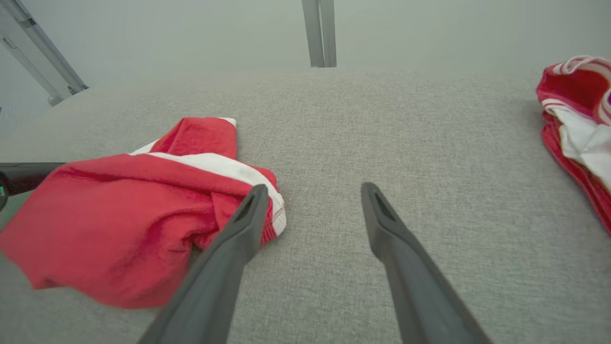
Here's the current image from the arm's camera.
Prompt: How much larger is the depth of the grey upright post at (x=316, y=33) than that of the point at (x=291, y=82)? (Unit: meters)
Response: 0.274 m.

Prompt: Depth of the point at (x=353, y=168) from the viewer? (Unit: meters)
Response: 0.204 m.

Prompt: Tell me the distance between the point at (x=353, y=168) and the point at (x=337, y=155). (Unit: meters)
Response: 0.021 m.

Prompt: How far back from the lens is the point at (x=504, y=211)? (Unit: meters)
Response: 0.160 m.

